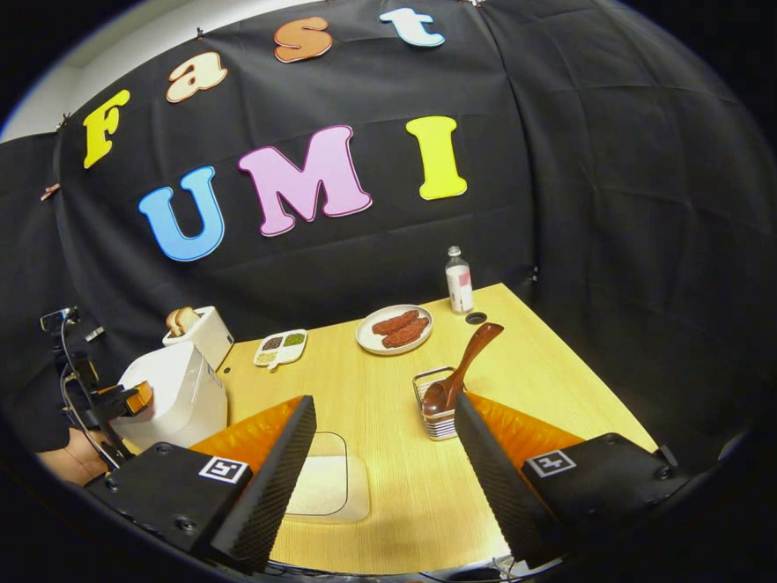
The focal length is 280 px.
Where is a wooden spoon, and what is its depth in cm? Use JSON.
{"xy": [440, 394], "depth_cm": 38.2}
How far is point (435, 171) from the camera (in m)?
0.817
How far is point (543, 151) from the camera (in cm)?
77.3
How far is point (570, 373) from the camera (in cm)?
40.7
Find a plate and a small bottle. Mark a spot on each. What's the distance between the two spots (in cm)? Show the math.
Plate: at (369, 340), depth ≈ 69.6 cm
Small bottle: at (460, 287), depth ≈ 67.8 cm
Gap in the image plane ≈ 27.0 cm
Depth gap = 69.6 − 67.8 = 1.8 cm
Distance = √(gap in the image plane² + depth gap²) = √(27.0² + 1.8²) = 27.1 cm
